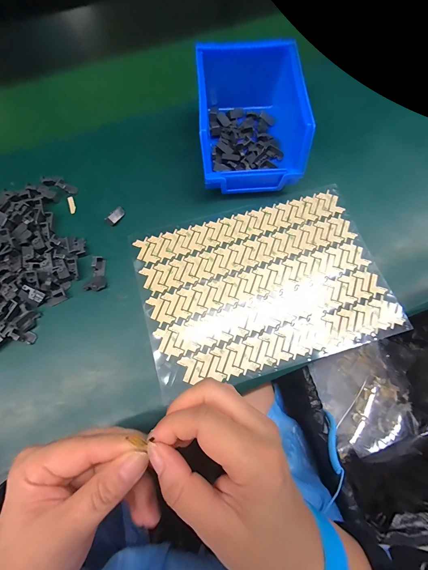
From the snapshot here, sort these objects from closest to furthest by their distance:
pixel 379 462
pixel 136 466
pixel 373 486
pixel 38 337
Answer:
pixel 136 466 < pixel 38 337 < pixel 373 486 < pixel 379 462

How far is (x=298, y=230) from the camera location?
0.970ft

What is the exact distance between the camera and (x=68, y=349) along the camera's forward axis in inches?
10.44

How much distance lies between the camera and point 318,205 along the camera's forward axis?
0.30 meters

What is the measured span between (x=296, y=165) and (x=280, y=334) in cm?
17.3

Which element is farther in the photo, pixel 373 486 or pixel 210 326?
pixel 373 486

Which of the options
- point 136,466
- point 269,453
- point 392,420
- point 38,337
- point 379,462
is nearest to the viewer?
point 269,453

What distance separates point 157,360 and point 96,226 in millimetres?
166

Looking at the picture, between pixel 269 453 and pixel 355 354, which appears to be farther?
pixel 355 354

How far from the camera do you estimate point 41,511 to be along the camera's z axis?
0.14 metres

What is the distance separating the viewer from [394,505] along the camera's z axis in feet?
1.22

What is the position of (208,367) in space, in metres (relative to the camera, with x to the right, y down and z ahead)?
(-0.005, 0.080, 0.255)

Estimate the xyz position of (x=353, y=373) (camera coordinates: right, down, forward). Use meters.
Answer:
(0.334, 0.212, 0.629)

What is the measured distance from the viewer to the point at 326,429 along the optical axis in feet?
1.21

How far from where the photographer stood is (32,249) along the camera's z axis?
0.908ft

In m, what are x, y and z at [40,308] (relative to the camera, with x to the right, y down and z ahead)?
(-0.179, 0.024, 0.271)

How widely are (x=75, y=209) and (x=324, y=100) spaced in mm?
455

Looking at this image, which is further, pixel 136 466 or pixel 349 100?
pixel 349 100

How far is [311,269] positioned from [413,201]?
1.042ft

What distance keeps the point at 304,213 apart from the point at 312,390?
0.26 metres

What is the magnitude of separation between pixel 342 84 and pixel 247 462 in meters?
0.57

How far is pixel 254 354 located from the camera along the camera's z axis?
25.8 centimetres

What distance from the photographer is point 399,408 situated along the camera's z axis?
0.59 meters
